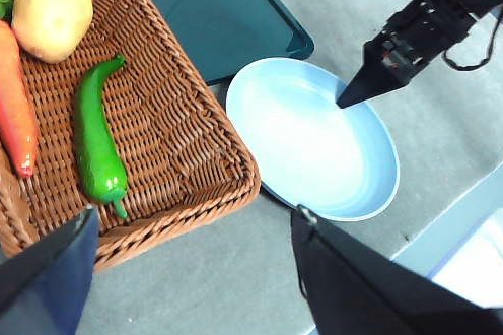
Q1. what's the forward distance to the pepper at (95, 144) from the fingertips along the approach axis
[A] 0.201 metres
[B] 0.122 metres
A1. A

Q2. For a student exercise: find the displacement, in the gripper frame, from the fingertips to the tan potato at (53, 12).
[A] right by 0.113 metres, up by 0.029 metres and forward by 0.261 metres
[B] right by 0.113 metres, down by 0.029 metres and forward by 0.261 metres
[C] left by 0.113 metres, down by 0.029 metres and forward by 0.261 metres
[D] left by 0.113 metres, up by 0.029 metres and forward by 0.261 metres
A2. D

Q3. Advance the TCP 0.09 metres along its approach direction: would it remain short of the orange carrot at (0, 89)?
[A] No
[B] Yes
A3. B

Q4. Give the horizontal offset in the image from the fingertips to the orange carrot at (0, 89).
[A] right by 0.142 metres
[B] left by 0.142 metres
A4. B

Q5. what's the side-to-side gap from the fingers to the pepper at (95, 144)
[A] left by 0.074 metres
[B] right by 0.074 metres
A5. A

Q6. What advance is still needed to bring the fingertips level with the brown wicker basket at (200, 151)?
[A] 0.439 metres
[B] 0.241 metres
A6. B

Q7. Could you work out how far sideways the hand needs to shift to line up with the brown wicker basket at (200, 151)?
A7. Right by 0.003 metres.

